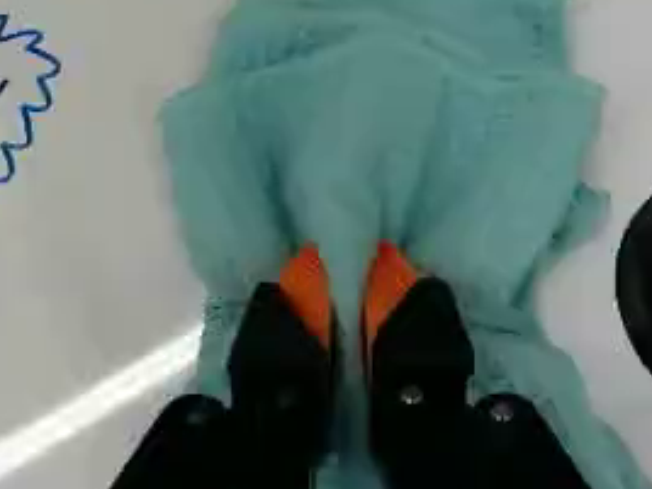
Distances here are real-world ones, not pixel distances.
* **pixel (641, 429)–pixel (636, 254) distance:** 6 cm
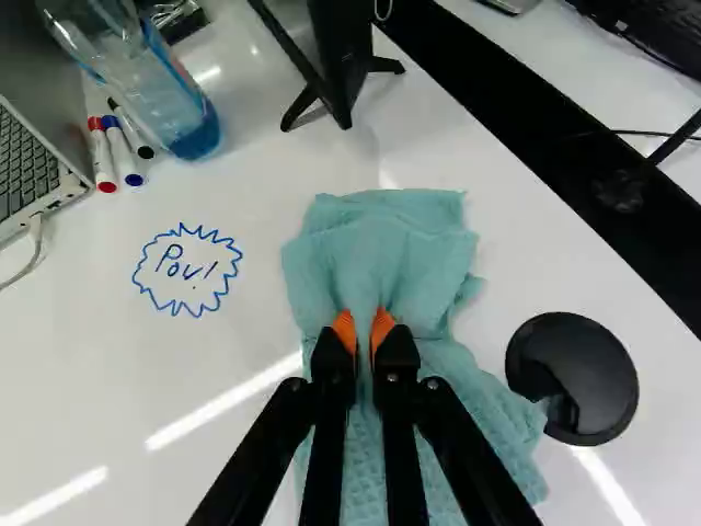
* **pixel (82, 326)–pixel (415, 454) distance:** 32 cm
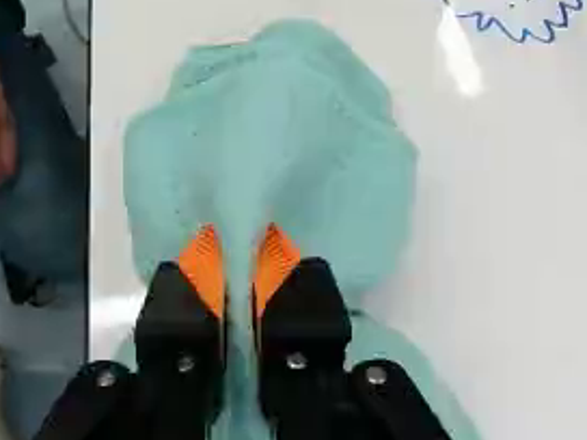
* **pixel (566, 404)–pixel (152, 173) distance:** 21 cm
